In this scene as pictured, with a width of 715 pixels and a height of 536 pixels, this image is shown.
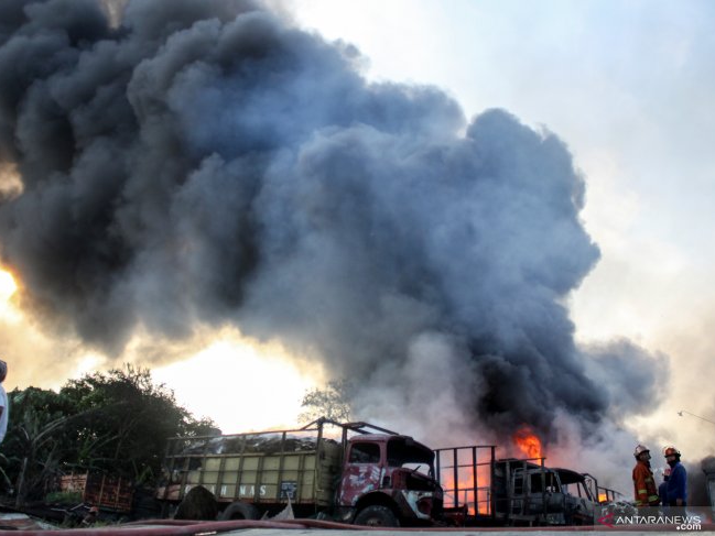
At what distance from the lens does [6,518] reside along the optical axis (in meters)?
9.49

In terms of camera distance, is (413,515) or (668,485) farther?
(413,515)

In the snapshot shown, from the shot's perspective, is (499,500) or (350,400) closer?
(499,500)

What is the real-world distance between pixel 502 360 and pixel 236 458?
1459 centimetres

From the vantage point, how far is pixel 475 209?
31.0 m

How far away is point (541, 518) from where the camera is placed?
13.3 m

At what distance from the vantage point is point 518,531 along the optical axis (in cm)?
434

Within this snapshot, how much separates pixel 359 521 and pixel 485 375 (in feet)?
47.4

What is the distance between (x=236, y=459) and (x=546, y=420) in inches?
553

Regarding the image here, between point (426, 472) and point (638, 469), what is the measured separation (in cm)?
644

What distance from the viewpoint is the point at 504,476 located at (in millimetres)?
14650

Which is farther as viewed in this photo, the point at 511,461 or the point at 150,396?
the point at 150,396

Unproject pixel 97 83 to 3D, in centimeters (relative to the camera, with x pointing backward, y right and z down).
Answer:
(-4055, -1693, -1206)

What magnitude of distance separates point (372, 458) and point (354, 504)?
1018 mm

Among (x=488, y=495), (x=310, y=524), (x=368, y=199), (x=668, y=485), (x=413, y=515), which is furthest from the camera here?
(x=368, y=199)

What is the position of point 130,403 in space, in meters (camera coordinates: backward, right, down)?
(-25.71, -9.37, 5.59)

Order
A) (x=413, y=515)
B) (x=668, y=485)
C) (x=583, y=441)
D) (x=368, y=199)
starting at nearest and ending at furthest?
(x=668, y=485) → (x=413, y=515) → (x=583, y=441) → (x=368, y=199)

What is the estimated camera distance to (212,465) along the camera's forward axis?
1536cm

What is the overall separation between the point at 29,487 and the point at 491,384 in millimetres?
16956

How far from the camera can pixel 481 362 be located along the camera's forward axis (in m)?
26.2

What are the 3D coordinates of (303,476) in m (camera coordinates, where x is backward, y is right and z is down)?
(-13.44, -1.16, 4.49)

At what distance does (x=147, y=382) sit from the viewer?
91.2 feet

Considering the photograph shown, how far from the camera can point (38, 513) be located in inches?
447
